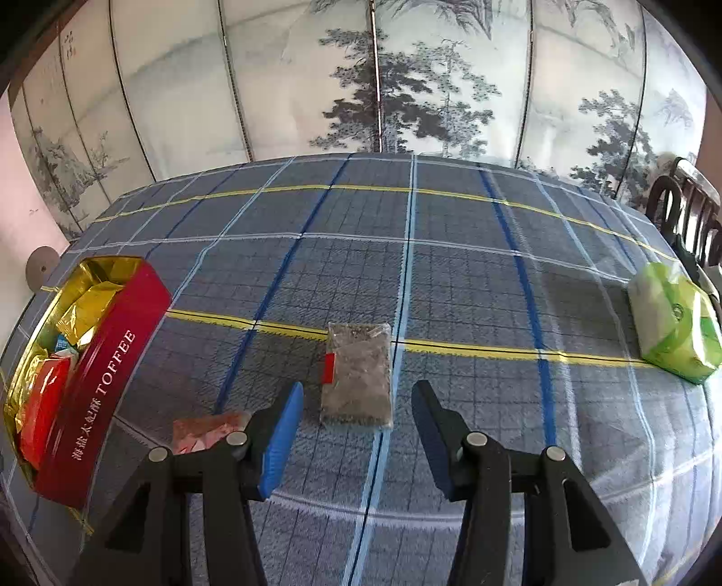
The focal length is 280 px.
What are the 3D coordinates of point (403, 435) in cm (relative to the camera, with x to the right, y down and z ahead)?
(2.6, 6.8, 14.2)

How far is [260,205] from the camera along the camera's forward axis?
0.32 m

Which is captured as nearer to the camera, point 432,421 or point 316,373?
point 432,421

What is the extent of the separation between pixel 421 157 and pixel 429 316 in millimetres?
328

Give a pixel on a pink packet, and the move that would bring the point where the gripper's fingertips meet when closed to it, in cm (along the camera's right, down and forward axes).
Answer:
[203,430], offset (-7.9, 2.4, -1.2)

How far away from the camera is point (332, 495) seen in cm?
12.2

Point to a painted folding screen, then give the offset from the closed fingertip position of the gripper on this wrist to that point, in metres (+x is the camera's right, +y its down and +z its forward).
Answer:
(368,95), offset (0.039, -0.684, 0.515)

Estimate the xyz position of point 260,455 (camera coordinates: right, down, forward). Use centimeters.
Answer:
(-2.8, 4.2, 7.0)

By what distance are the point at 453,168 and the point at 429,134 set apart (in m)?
0.52

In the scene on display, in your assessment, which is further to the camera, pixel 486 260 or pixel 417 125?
pixel 417 125

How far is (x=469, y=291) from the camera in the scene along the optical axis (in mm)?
204

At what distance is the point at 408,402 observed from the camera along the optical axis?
154 mm

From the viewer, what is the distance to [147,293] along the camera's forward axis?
190 millimetres

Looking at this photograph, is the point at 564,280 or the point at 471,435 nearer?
the point at 471,435

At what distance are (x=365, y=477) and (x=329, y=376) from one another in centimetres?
5.8

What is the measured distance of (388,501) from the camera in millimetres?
119

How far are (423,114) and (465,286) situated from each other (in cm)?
76.2

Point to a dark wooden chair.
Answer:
(690, 211)

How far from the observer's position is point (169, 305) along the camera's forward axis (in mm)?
219

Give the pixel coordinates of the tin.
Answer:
(104, 374)

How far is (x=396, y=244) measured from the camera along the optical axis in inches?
9.62
